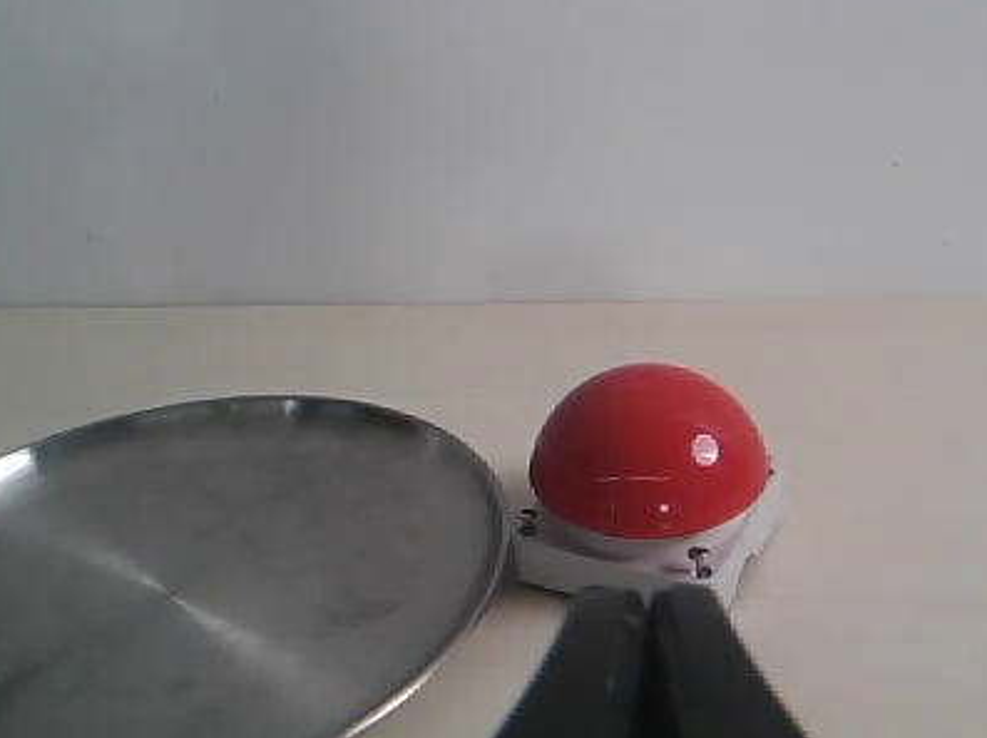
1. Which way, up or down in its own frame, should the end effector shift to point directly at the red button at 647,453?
down
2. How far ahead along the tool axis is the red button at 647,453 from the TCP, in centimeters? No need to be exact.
31
